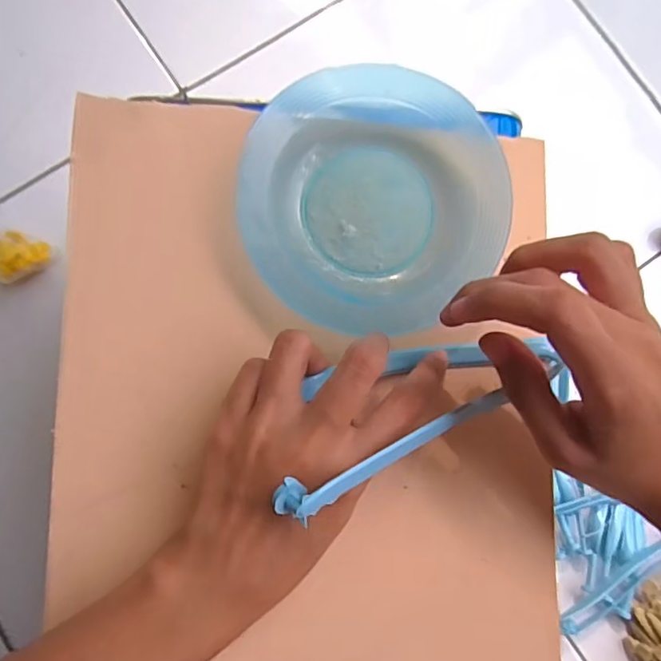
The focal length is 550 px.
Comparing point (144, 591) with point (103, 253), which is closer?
point (144, 591)

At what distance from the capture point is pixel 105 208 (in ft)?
0.87

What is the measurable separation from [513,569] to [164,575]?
0.16 meters

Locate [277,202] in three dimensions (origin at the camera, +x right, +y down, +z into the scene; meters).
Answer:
(-0.026, -0.062, 0.268)

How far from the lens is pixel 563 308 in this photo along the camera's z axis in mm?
178

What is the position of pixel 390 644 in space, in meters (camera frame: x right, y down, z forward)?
(0.028, 0.146, 0.257)

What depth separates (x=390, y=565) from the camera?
0.865ft

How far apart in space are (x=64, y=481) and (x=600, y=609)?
1.494 feet

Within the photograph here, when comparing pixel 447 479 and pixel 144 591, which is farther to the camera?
pixel 447 479

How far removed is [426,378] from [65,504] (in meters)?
0.18

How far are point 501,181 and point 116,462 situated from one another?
230 mm

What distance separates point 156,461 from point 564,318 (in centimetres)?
19.6

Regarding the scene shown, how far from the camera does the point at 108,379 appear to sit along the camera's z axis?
0.27 meters

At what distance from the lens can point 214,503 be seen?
0.731ft

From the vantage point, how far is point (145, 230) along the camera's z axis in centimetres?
27.0

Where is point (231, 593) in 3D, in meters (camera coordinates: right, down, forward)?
(-0.040, 0.105, 0.221)

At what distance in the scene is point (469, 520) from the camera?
0.874 ft

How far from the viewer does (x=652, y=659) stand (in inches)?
18.49

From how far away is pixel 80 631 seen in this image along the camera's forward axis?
0.693ft
